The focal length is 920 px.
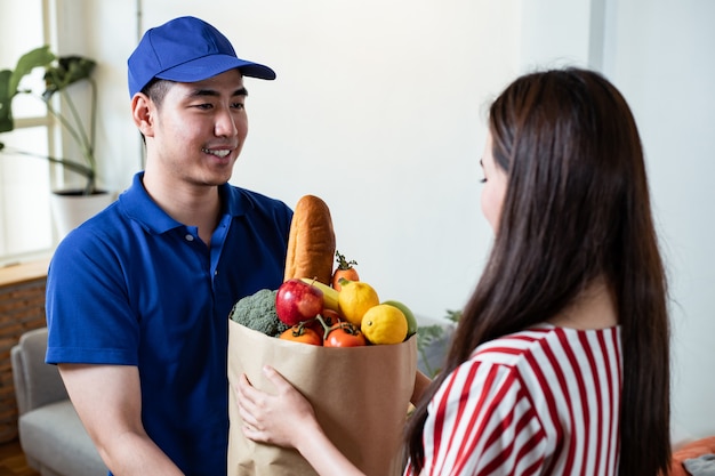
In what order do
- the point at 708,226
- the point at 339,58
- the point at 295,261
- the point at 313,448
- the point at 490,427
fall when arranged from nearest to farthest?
the point at 490,427
the point at 313,448
the point at 295,261
the point at 708,226
the point at 339,58

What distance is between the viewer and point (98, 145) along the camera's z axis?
490 cm

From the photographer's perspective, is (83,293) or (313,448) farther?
(83,293)

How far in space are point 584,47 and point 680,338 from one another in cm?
106

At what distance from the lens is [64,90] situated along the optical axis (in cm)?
482

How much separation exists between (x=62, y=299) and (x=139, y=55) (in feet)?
1.65

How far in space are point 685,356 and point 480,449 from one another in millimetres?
2401

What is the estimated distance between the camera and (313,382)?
133cm

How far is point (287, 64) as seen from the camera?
403cm

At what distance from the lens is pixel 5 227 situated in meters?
4.59

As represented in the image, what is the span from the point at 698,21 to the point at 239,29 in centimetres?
204

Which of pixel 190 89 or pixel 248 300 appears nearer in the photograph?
pixel 248 300

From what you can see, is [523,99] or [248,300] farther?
[248,300]

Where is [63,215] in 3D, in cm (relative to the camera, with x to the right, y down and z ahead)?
(-146, -11, 457)

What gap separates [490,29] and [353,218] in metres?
1.01

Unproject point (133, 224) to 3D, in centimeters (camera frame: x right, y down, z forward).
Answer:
(-41, -3, 168)

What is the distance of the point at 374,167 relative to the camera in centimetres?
382

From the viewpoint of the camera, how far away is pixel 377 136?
3787mm

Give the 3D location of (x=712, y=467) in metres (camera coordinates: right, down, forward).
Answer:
(1.00, 0.65, 2.60)

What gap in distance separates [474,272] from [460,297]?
0.42 feet

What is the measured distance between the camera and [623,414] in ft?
3.84

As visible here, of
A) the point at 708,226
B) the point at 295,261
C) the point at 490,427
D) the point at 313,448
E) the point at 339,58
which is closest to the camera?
the point at 490,427

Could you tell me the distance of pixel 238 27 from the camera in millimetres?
4184
